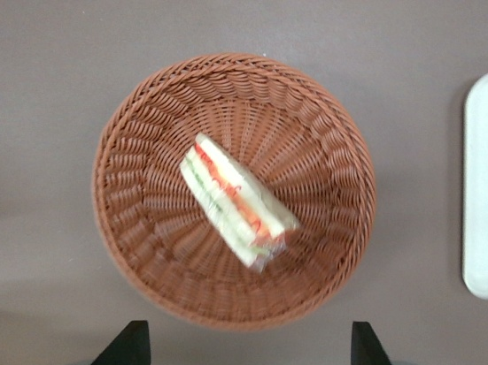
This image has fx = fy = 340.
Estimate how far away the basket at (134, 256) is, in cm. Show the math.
Actual span ≈ 28.7 cm
Opposite edges: (93, 191), (375, 191)
Apparent span = 375 - 93 = 282 px
Depth = focal length × actual span / apparent span = 340 × 28.7 / 282 = 34.6 cm
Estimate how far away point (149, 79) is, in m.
0.319
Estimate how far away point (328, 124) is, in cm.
33.9
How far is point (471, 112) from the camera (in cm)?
37.6
